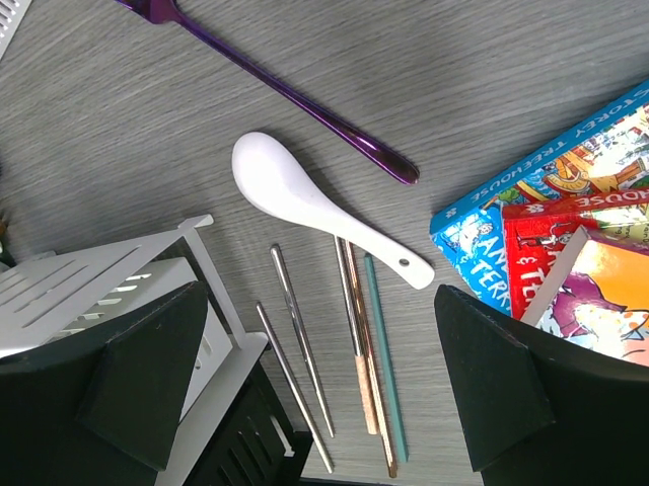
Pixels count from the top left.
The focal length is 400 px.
how much further forward from the jaw tips to the white soup spoon at <305, 197>
Measure in m.
=> About 0.076 m.
Quick sanity check: is the purple fork at <285, 91> closer than 0.2 m to the end effector tips?
=> Yes.
lateral offset of the white soup spoon at <305, 197> from the gripper fingers (m)?
=> My estimate is 0.009 m to the left.
